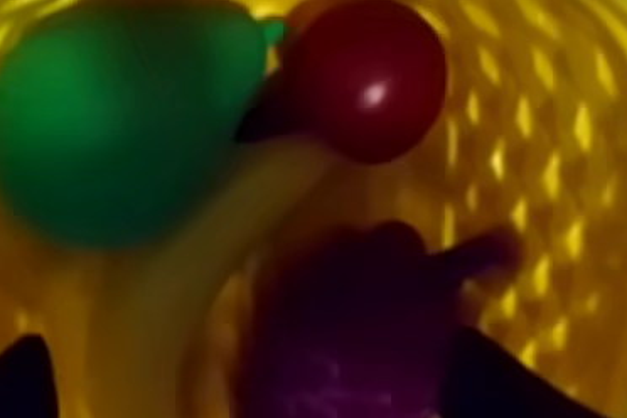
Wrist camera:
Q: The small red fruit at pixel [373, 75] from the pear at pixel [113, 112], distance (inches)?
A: 2.7 in.
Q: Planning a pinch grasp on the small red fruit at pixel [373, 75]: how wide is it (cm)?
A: 4.8 cm.
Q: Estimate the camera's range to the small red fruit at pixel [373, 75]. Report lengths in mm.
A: 170 mm.
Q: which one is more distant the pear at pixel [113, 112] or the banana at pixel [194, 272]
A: The banana.
